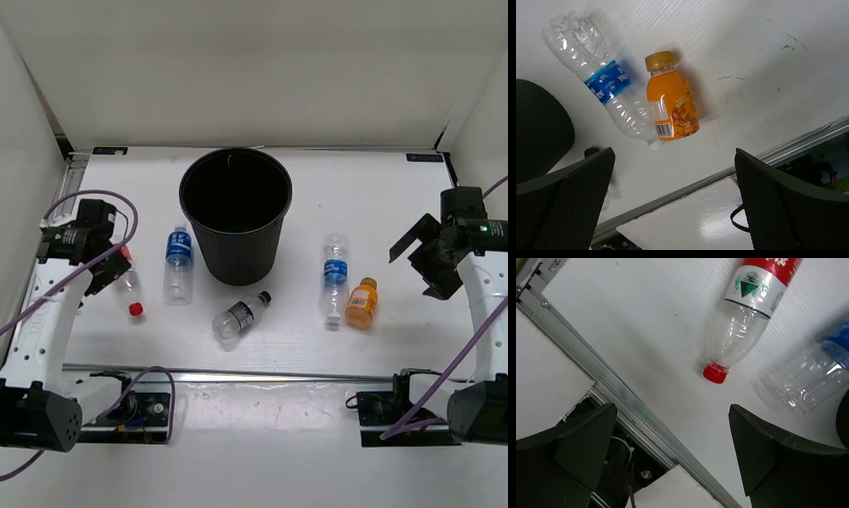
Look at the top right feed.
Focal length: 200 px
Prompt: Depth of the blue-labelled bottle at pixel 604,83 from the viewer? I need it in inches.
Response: about 11.0 in

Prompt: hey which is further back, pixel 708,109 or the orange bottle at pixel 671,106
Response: pixel 708,109

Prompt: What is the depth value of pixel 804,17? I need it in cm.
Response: about 23.4 cm

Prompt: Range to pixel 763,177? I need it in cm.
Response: about 9.5 cm

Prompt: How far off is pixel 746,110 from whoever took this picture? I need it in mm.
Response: about 311 mm

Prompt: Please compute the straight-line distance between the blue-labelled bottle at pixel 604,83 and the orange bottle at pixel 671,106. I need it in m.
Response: about 0.100 m

